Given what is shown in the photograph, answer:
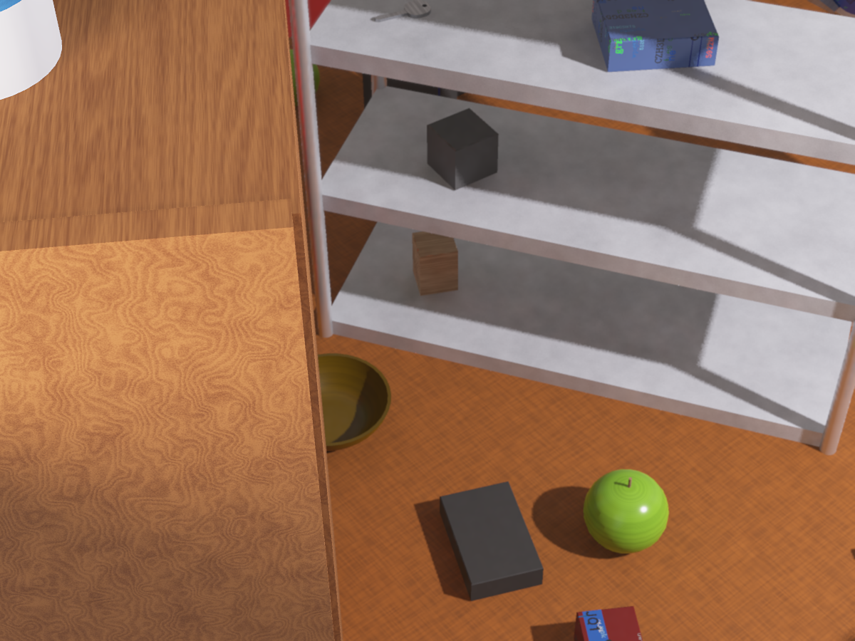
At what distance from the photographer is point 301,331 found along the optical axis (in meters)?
0.598

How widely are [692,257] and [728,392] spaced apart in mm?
159

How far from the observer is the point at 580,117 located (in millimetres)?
1590

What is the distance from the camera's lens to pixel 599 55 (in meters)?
1.117

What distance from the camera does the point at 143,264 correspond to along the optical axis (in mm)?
563

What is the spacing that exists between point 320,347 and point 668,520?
35.9cm

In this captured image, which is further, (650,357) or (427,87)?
(427,87)

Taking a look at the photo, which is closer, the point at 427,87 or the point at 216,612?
the point at 216,612

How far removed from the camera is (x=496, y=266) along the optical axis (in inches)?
54.90

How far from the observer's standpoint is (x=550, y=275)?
1385 mm

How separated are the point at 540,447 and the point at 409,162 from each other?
0.273 metres

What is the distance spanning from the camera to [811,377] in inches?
50.69

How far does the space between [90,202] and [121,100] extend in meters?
0.067

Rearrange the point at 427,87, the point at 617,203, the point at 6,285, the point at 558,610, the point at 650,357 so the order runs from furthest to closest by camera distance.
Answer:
the point at 427,87, the point at 650,357, the point at 617,203, the point at 558,610, the point at 6,285

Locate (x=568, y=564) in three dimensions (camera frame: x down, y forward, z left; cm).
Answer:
(19.6, 116.8, -11.4)

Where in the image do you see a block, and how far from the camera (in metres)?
(462, 148), 1.212 metres

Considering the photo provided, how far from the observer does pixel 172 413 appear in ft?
2.047

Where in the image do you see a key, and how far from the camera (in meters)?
(408,11), 1.158 meters

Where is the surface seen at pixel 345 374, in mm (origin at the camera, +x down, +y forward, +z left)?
(48, 1296, 73)
